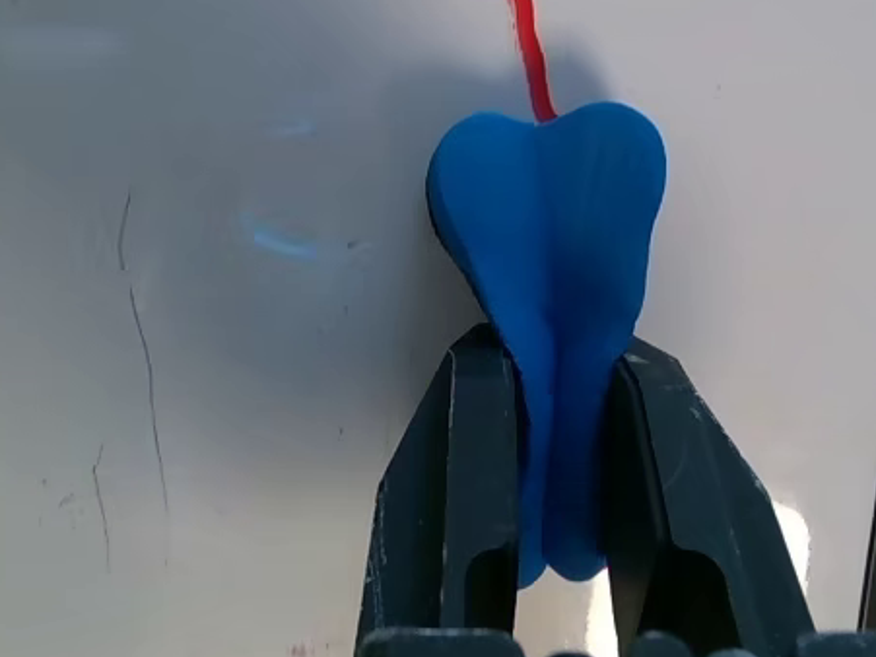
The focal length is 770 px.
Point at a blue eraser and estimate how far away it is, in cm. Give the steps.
Location: (544, 208)
Opposite edges: (542, 123), (580, 579)
Apparent size = sqrt((580 - 542)^2 + (579 - 123)^2) = 458 px
Physical size: about 6.9 cm
Distance = focal length * physical size / apparent size = 770 * 6.9 / 458 = 11.6 cm
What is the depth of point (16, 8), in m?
0.115
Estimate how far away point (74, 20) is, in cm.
11.6
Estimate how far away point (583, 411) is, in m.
0.112
